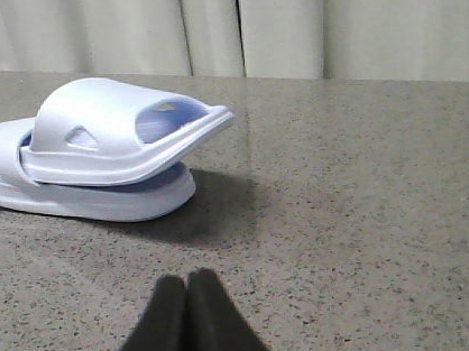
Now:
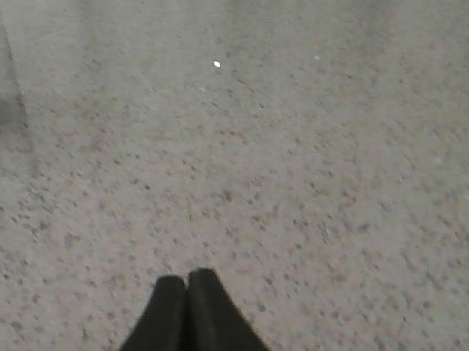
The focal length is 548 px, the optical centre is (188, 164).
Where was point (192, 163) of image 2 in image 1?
[458, 282]
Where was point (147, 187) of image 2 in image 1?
[411, 300]
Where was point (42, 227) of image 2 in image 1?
[311, 321]
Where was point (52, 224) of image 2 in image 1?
[321, 320]
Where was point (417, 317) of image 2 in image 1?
out of view
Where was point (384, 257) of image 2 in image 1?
out of view
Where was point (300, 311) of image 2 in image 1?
out of view
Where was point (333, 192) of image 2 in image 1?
out of view
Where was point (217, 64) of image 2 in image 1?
out of view
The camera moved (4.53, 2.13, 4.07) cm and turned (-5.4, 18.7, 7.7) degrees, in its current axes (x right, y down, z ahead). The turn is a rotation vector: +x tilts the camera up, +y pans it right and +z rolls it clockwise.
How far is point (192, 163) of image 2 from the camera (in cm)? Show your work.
Same point in image 1: (458, 282)
Lens distortion: small
Without the rotation = (458, 282) rotated by (5.4, -18.7, -7.7) degrees = (267, 198)
Disparity in x = 267 - 192 = 75 px
Pixels from centre = 267 - 188 = 79 px
Depth = (focal length × move right - pixels from centre × move ahead) / disparity = (548 × 4.53 - 79 × 4.07) / 75 = (2482.44 - 321.53) / 75 = 2160.91 / 75 = 28.8 cm
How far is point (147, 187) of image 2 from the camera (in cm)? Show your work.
Same point in image 1: (411, 300)
Lens distortion: small
Without the rotation = (411, 300) rotated by (5.4, -18.7, -7.7) degrees = (231, 221)
Disparity in x = 231 - 147 = 84 px
Pixels from centre = 231 - 188 = 43 px
Depth = (focal length × move right - pixels from centre × move ahead) / disparity = (548 × 4.53 - 43 × 4.07) / 84 = (2482.44 - 175.01) / 84 = 2307.43 / 84 = 27.5 cm
